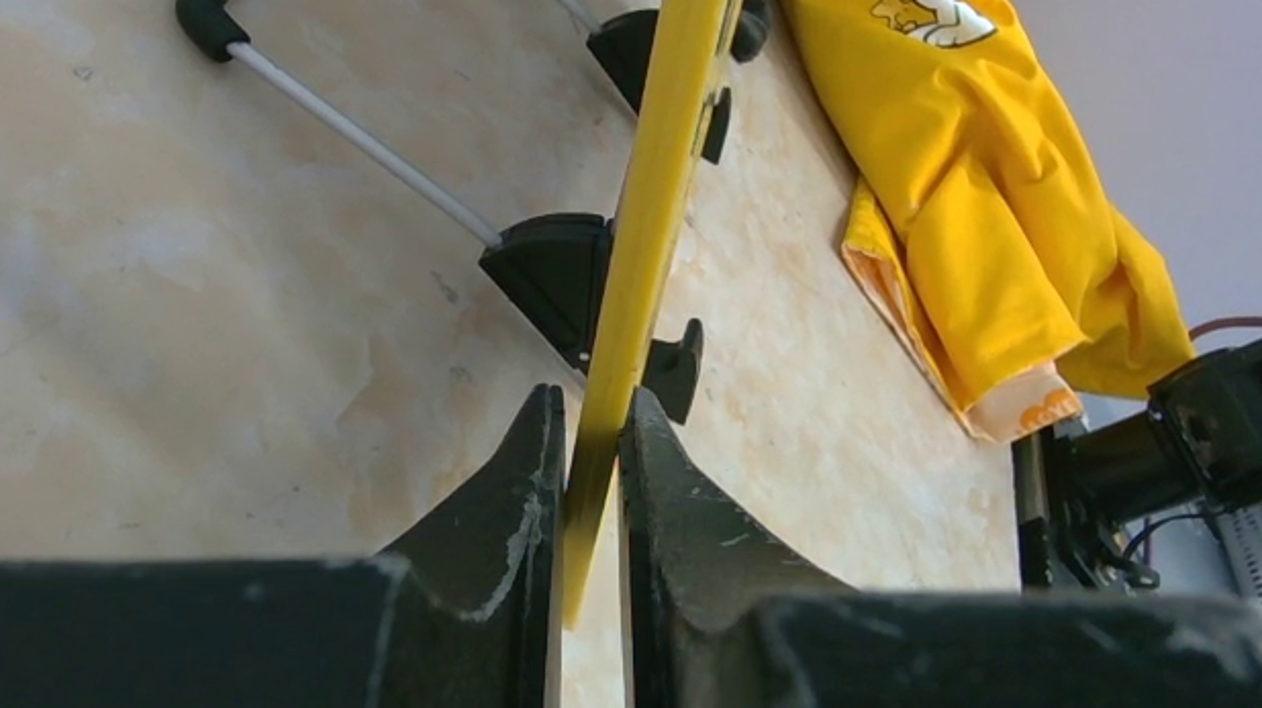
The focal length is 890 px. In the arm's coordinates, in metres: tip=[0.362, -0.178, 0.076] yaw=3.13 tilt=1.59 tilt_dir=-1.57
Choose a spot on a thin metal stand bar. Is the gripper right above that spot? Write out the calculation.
Thin metal stand bar: pixel (244, 52)
Where the gripper would land: (381, 544)
Error right in the image ~ -0.066 m
Error up in the image ~ 0.107 m
Image right, in the arm's axes = (cos(yaw), sin(yaw)) = (cos(3.13), sin(3.13)) = (-1.000, 0.012)
Image up, in the arm's axes = (-sin(yaw), cos(yaw)) = (-0.012, -1.000)
Move = error right * image right + error up * image up = -0.066 * (-1.000, 0.012) + 0.107 * (-0.012, -1.000) = (0.065, -0.108) m
Target = tip + move = (0.362, -0.178) + (0.065, -0.108) = (0.427, -0.286) m
Length of the move = sqrt(0.065**2 + (-0.108)**2) = 0.126 m
Lined up (within 0.02 m)? 0.126 >= 0.02, so no
